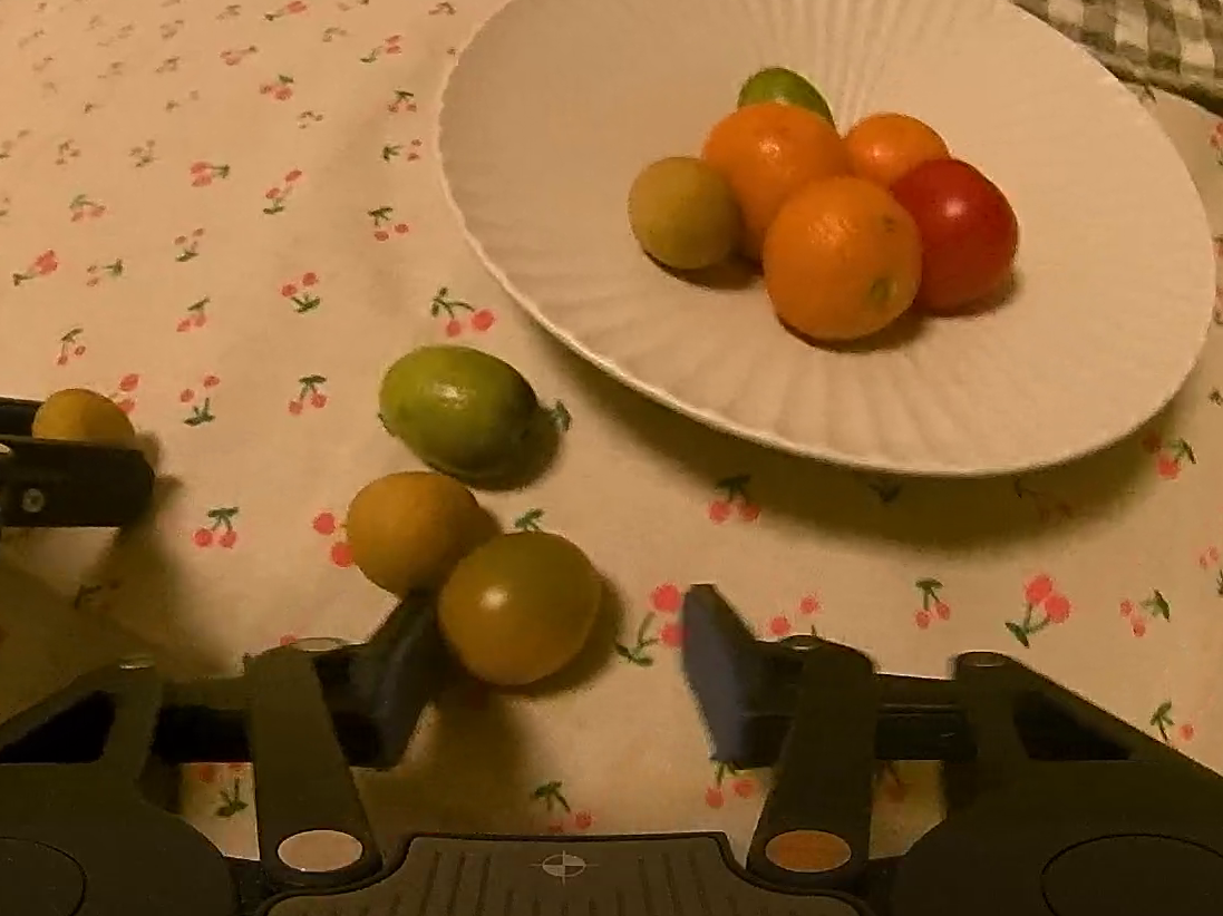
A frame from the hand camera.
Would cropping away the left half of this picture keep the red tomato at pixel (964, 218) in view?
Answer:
Yes
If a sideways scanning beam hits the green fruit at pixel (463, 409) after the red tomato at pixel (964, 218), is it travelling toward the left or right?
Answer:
Left
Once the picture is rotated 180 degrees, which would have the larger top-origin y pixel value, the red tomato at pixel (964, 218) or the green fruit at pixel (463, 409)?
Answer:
The red tomato
